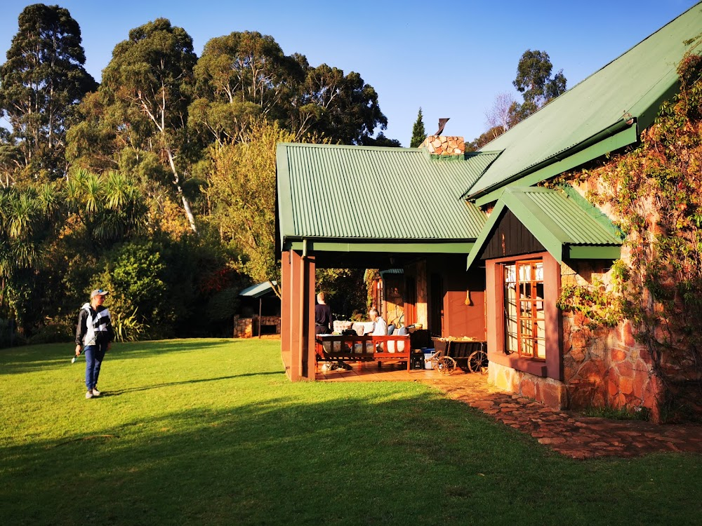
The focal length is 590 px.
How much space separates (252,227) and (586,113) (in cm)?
1570

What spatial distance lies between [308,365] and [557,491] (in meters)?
6.49

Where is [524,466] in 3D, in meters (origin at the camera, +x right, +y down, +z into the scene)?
(1.60, 1.88, 5.48)

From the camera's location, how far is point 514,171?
10.4 metres

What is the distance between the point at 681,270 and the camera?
7.19 m

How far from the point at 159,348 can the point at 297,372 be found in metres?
8.69

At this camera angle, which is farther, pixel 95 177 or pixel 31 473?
pixel 95 177

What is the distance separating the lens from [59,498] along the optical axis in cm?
477

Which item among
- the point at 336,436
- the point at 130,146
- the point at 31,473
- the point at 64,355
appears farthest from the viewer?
the point at 130,146

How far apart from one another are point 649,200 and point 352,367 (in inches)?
290

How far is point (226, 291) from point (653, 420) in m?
20.5

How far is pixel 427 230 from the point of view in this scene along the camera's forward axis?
36.0 ft

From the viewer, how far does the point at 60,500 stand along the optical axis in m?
4.71

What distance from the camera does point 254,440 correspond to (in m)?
6.50

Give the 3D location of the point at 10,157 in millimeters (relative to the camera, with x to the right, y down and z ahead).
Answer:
(-25283, -7854, 44188)

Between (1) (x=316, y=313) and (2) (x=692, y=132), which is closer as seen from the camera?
(2) (x=692, y=132)

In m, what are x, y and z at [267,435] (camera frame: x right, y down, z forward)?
(-0.95, 1.95, 6.71)

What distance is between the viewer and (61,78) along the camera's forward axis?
153 feet

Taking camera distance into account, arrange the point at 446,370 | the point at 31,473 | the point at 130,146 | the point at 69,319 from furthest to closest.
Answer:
the point at 130,146 → the point at 69,319 → the point at 446,370 → the point at 31,473

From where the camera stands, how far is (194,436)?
6.74 m

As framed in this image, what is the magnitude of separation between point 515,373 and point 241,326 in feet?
55.6

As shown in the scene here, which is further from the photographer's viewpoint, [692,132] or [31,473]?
[692,132]

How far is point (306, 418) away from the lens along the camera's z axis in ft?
24.8
